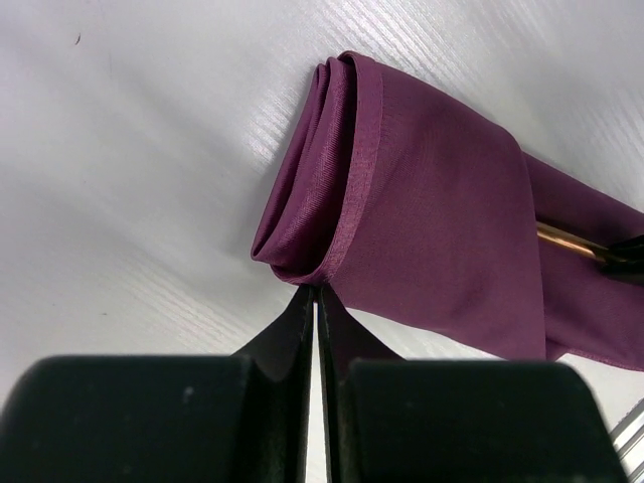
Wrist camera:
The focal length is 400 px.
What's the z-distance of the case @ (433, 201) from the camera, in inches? About 5.8 in.
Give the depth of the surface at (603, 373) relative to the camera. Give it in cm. About 23.9 cm.
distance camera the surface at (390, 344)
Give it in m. About 0.195 m.
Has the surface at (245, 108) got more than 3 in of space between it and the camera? Yes.
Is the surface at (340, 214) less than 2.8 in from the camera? No.
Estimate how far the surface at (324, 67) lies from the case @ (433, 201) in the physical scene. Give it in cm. About 6.4 cm.
